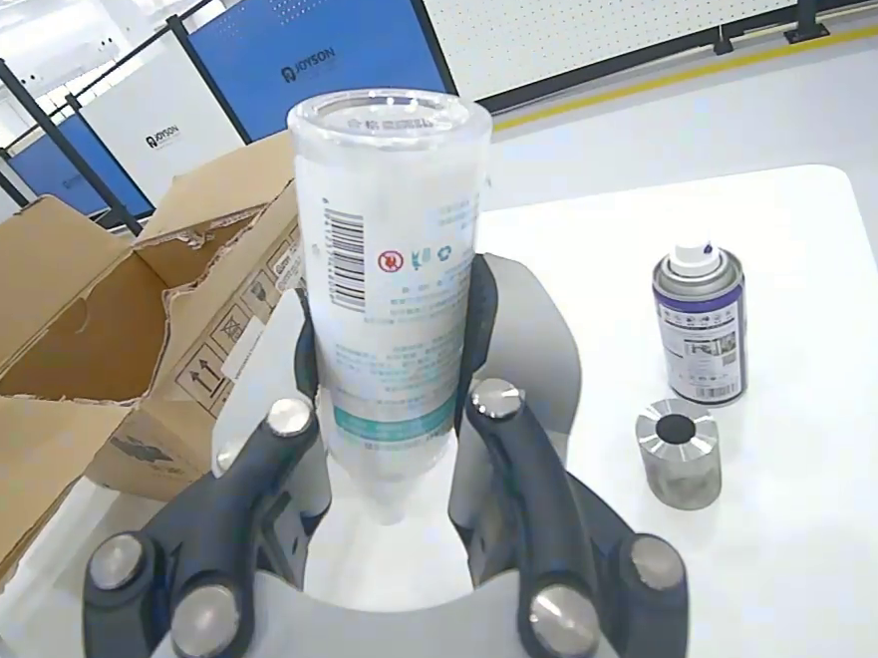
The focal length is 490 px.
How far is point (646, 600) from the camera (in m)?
0.066
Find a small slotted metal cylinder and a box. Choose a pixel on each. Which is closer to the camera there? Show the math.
Small slotted metal cylinder: pixel (678, 435), depth: about 24.4 cm
Box: pixel (98, 350), depth: about 54.4 cm
Comparison: 24.4 < 54.4
Closer to the camera: small slotted metal cylinder
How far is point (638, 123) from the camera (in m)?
1.840
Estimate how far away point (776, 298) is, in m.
0.327
